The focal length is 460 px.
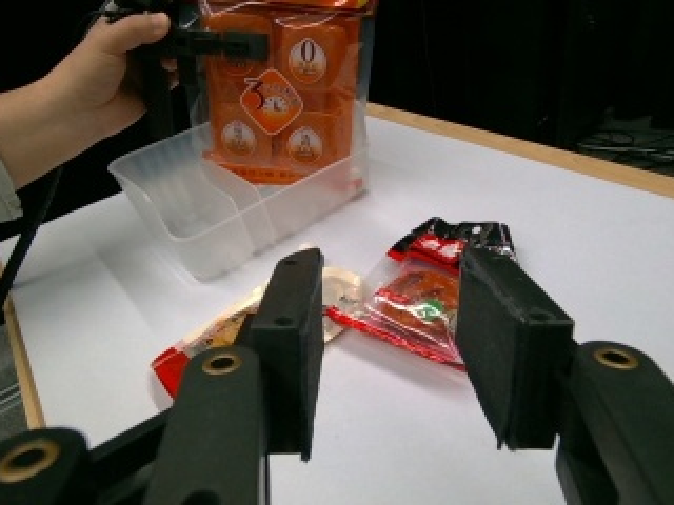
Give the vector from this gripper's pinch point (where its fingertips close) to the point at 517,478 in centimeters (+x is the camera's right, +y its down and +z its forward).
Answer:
(8.1, 11.1, 12.1)

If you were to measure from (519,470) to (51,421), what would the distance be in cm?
30.4

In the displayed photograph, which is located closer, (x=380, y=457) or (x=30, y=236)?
(x=380, y=457)

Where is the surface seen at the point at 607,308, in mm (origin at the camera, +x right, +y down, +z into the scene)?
(190, 39, 312)

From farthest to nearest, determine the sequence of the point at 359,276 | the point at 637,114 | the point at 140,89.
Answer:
the point at 637,114 → the point at 140,89 → the point at 359,276

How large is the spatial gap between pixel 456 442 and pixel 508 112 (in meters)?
1.68

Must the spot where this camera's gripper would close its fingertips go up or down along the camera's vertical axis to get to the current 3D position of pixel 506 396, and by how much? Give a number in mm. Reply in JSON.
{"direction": "down", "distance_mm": 18}

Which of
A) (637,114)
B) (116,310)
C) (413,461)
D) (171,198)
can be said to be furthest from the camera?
(637,114)

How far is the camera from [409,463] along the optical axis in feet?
0.82

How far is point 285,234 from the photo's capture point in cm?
44.9

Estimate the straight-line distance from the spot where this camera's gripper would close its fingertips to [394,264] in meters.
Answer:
0.26

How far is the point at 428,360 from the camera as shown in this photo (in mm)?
304

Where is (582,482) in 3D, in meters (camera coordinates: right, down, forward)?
(0.036, 0.033, 0.065)

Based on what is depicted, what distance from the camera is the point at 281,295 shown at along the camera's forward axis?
0.274ft

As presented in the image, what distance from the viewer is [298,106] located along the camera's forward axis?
0.44 m

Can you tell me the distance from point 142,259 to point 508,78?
61.30 inches

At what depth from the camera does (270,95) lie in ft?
1.45

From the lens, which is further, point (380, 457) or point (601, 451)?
point (380, 457)

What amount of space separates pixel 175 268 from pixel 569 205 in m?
0.38

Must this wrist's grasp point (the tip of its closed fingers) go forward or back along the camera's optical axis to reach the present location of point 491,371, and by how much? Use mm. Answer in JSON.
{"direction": "back", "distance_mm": 29}

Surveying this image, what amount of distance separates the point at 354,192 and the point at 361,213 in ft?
0.09

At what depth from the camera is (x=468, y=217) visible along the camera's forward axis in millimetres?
430

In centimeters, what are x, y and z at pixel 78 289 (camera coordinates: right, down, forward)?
(-24.7, 3.5, 44.6)

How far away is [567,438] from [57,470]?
0.226 feet

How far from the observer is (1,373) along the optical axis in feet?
4.54

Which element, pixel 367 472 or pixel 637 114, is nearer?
pixel 367 472

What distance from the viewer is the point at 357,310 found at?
344mm
